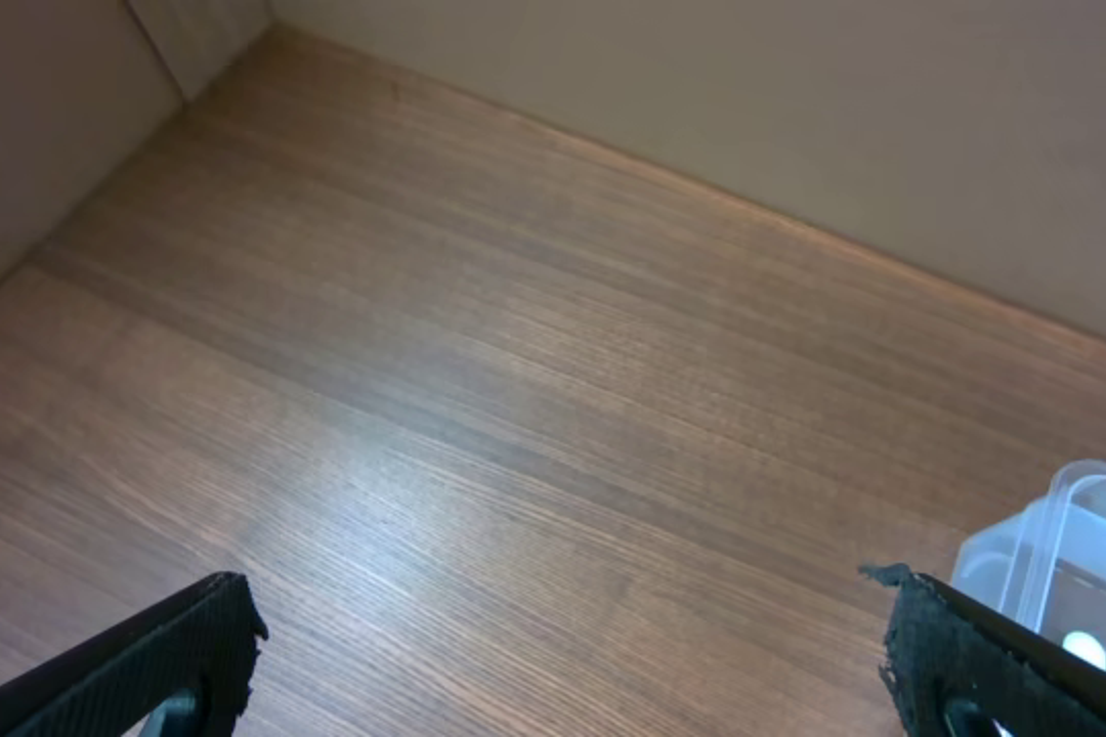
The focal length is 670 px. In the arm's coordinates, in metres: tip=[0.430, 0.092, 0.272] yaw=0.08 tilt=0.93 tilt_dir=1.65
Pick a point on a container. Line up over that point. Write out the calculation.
Container: at (1100, 570)
Where the gripper would land: (570, 681)
Gap right in the picture ≈ 0.287 m
Gap up in the picture ≈ 0.054 m
Picture right, in the arm's axes = (cos(yaw), sin(yaw)) = (cos(0.08), sin(0.08)) = (0.997, 0.080)
Picture up, in the arm's axes = (-sin(yaw), cos(yaw)) = (-0.080, 0.997)
Move = gap right * picture right + gap up * picture up = 0.287 * (0.997, 0.080) + 0.054 * (-0.080, 0.997) = (0.282, 0.077) m
Goal = tip + move = (0.430, 0.092) + (0.282, 0.077) = (0.712, 0.169) m
Distance to move = sqrt(0.282^2 + 0.077^2) = 0.292 m
Already lined up (within 0.02 m)? 0.292 >= 0.02, so no
